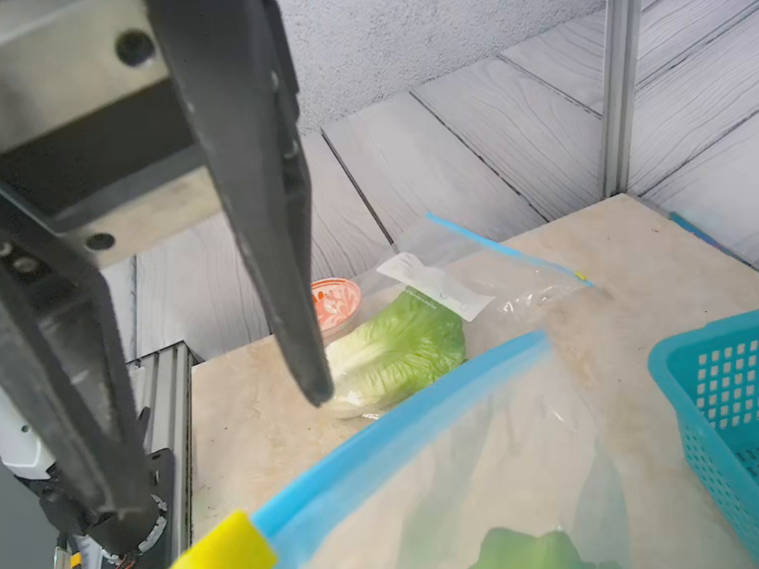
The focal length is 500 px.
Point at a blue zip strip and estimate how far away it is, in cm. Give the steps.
Position in the image: (432, 215)
Endpoints: (425, 216), (594, 284)
Size in pixels = √((594 - 425)² + (284 - 216)²) = 182 px
Actual size ≈ 24.2 cm
Distance = focal length × actual size / size in pixels = 500 × 24.2 / 182 = 66.5 cm
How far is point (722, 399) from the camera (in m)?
0.42
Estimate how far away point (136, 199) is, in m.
0.13
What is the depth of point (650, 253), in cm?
63.0
